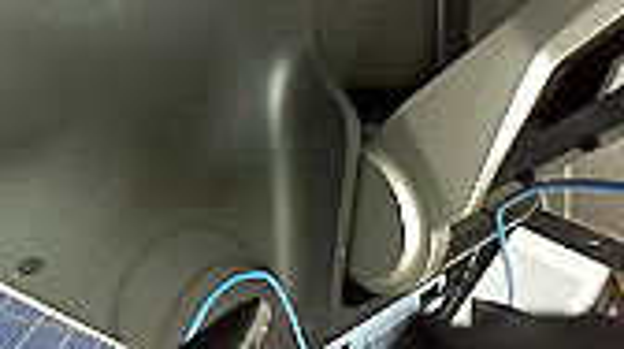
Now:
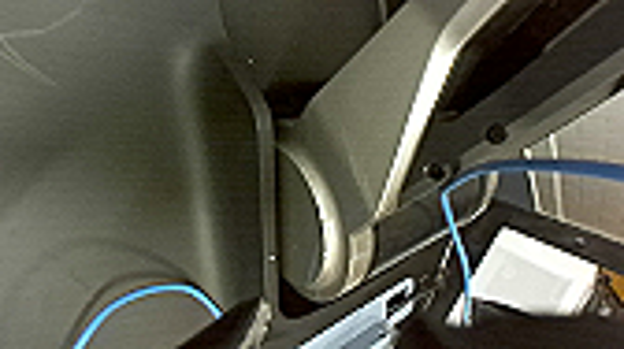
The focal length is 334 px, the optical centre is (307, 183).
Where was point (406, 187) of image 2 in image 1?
[491, 190]
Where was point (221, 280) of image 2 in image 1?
[291, 271]
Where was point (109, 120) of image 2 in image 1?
[214, 121]
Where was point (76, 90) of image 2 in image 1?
[190, 93]
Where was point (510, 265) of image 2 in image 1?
[523, 264]
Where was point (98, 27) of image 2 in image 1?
[212, 35]
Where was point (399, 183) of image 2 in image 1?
[486, 187]
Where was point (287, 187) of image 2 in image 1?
[365, 185]
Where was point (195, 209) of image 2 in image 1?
[275, 204]
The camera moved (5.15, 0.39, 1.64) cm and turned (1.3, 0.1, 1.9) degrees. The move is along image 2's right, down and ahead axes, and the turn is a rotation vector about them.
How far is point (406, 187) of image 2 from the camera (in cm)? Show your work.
Same point in image 1: (491, 190)
Lens distortion: small
Corrected for the turn = (491, 190) rotated by (-1.3, -0.1, -1.9) degrees = (491, 191)
Shift in x = 491 - 406 = 85 px
Pixels from centre = 491 - 307 = 184 px
Depth = (focal length * move right - pixels from centre * move ahead) / shift = (334 * 5.15 - 184 * 1.64) / 85 = (1720.1 - 301.76) / 85 = 1418.34 / 85 = 16.7 cm
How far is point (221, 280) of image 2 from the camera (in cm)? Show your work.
Same point in image 1: (291, 271)
Lens distortion: small
Corrected for the turn = (291, 271) rotated by (-1.3, -0.1, -1.9) degrees = (293, 280)
Shift in x = 293 - 221 = 72 px
Pixels from centre = 293 - 307 = -14 px
Depth = (focal length * move right - pixels from centre * move ahead) / shift = (334 * 5.15 - (-14) * 1.64) / 72 = (1720.1 - (-22.96)) / 72 = 1743.06 / 72 = 24.2 cm
